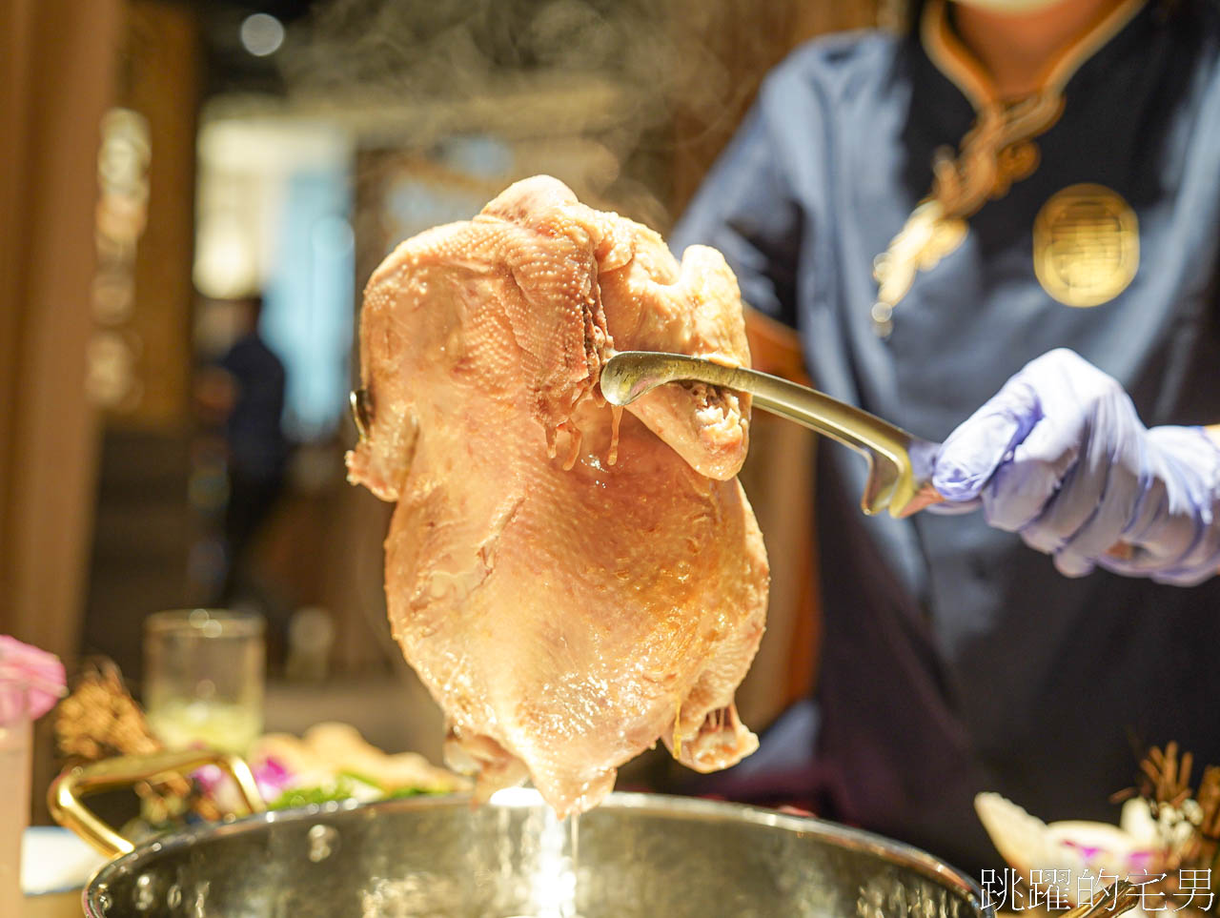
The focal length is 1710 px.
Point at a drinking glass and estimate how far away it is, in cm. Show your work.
Pixel: (204, 678)
Opposite edges: (195, 609), (213, 747)
Apparent span = √((213 − 195)² + (747 − 609)²) = 139 px
True span ≈ 9.3 cm
Distance = focal length × true span ÷ apparent span = 1710 × 9.3 ÷ 139 = 114.4 cm
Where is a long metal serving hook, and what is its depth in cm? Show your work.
Pixel: (804, 409)
Opposite edges: (617, 353), (941, 497)
Apparent span = √((941 − 617)² + (497 − 353)²) = 355 px
True span ≈ 15.4 cm
Distance = focal length × true span ÷ apparent span = 1710 × 15.4 ÷ 355 = 74.2 cm
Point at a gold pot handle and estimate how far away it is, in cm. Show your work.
Pixel: (127, 777)
Opposite edges: (49, 805), (247, 765)
Apparent span = √((247 − 49)² + (805 − 765)²) = 202 px
True span ≈ 9.9 cm
Distance = focal length × true span ÷ apparent span = 1710 × 9.9 ÷ 202 = 83.8 cm
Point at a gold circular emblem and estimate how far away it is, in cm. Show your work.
Pixel: (1086, 246)
Opposite edges: (1080, 305), (1090, 185)
Apparent span = √((1090 − 1080)² + (305 − 185)²) = 120 px
True span ≈ 8.0 cm
Distance = focal length × true span ÷ apparent span = 1710 × 8.0 ÷ 120 = 114.0 cm
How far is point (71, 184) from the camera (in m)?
1.333
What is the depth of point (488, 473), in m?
0.767
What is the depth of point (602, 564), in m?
0.750
